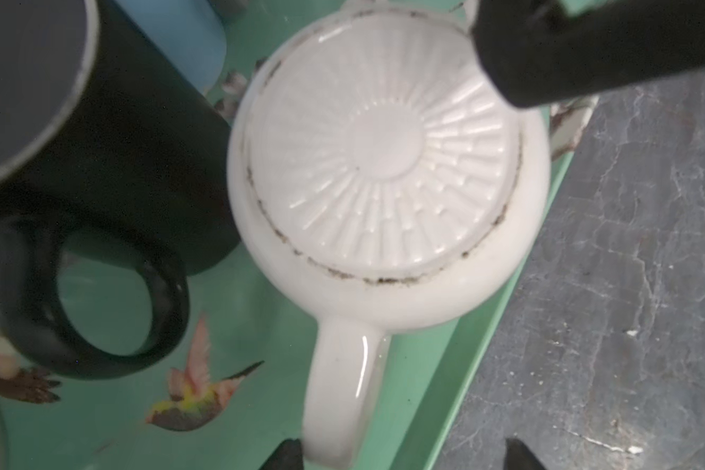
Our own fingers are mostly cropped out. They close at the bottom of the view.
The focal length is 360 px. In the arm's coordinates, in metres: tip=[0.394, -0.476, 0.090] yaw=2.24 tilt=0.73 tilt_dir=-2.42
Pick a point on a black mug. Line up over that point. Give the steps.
Black mug: pixel (118, 148)
Going straight down, the gripper lands at: (407, 413)
Offset right in the picture ≈ -0.080 m
Offset up in the picture ≈ 0.079 m
Picture right, in the arm's axes = (cos(yaw), sin(yaw)) = (cos(2.24), sin(2.24)) = (-0.620, 0.784)
Picture up, in the arm's axes = (-sin(yaw), cos(yaw)) = (-0.784, -0.620)
Move = offset right × picture right + offset up × picture up = -0.080 × (-0.620, 0.784) + 0.079 × (-0.784, -0.620) = (-0.012, -0.112) m
Goal = tip + move = (0.394, -0.476) + (-0.012, -0.112) = (0.382, -0.588) m
Distance to move = √((-0.012)² + (-0.112)²) = 0.113 m
Lined up before the move (within 0.02 m)? 0.113 ≥ 0.02, so no
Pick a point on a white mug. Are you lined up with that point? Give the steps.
White mug: pixel (382, 159)
Going straight down, the gripper lands at: (407, 413)
Offset right in the picture ≈ -0.003 m
Offset up in the picture ≈ 0.067 m
Picture right, in the arm's axes = (cos(yaw), sin(yaw)) = (cos(2.24), sin(2.24)) = (-0.620, 0.784)
Picture up, in the arm's axes = (-sin(yaw), cos(yaw)) = (-0.784, -0.620)
Move = offset right × picture right + offset up × picture up = -0.003 × (-0.620, 0.784) + 0.067 × (-0.784, -0.620) = (-0.051, -0.044) m
Goal = tip + move = (0.394, -0.476) + (-0.051, -0.044) = (0.343, -0.520) m
Distance to move = √((-0.051)² + (-0.044)²) = 0.067 m
Lined up (within 0.02 m)? 0.067 ≥ 0.02, so no
